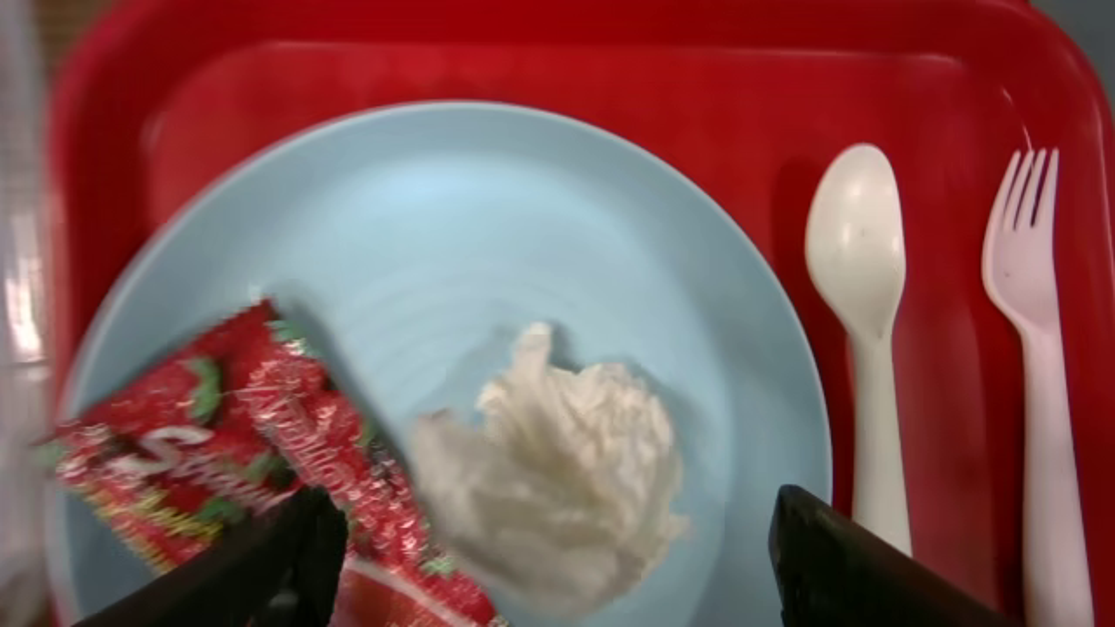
Prompt: Direction check: does moving the red snack wrapper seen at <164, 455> to the pale blue plate seen at <439, 223> mean going left or right in the image? Return JSON.
Response: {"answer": "right"}

Prompt: Relative to the red tray seen at <741, 84>, tell me if the red snack wrapper is right or left in the image. Return JSON.
Response: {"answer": "left"}

Prompt: If the gripper fingers can only open to 170 mm, is the white tissue narrow enough to fit between them? Return JSON.
Response: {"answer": true}

Prompt: Horizontally in the photo, is the path from the white tissue to the red tray seen at <741, 84> to the right or to the left? Return JSON.
Response: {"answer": "right"}

Prompt: Which direction in the image, down or up, should the white tissue be moved toward the red tray seen at <741, 84>? Return JSON.
Response: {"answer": "up"}

